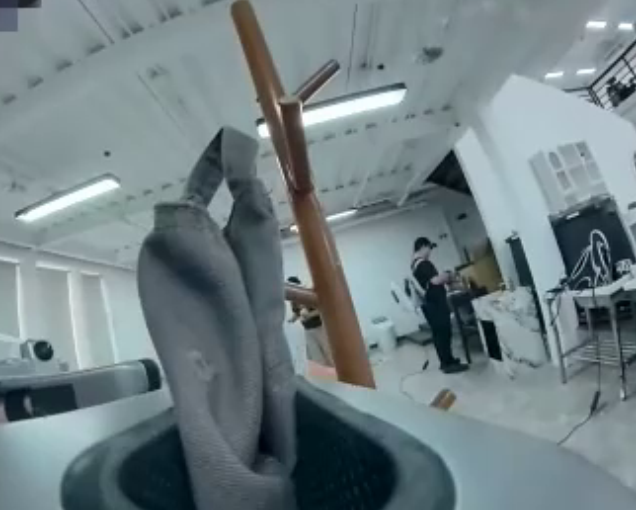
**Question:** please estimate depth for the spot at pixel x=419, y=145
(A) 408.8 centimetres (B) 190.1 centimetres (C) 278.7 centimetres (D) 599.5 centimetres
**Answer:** A

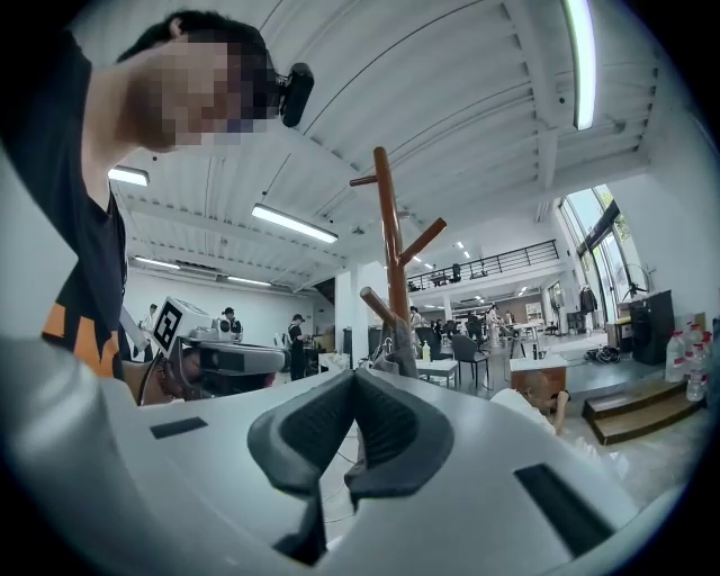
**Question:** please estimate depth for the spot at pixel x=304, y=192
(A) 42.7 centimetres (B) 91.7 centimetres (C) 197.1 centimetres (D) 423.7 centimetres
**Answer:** C

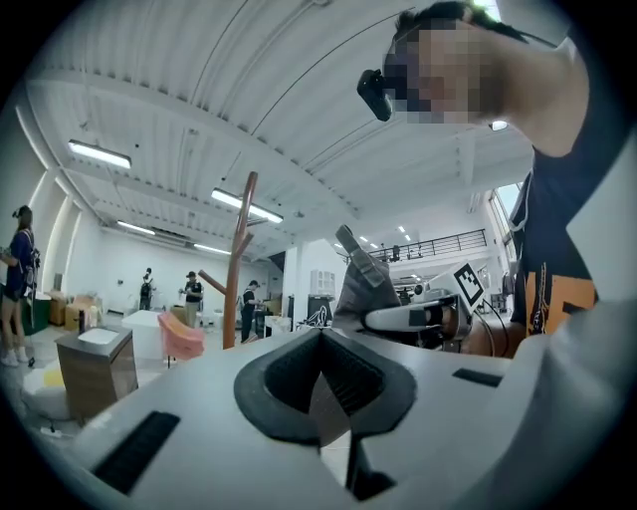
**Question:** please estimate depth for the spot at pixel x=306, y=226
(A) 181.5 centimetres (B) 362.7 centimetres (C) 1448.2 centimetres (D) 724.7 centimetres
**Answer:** B

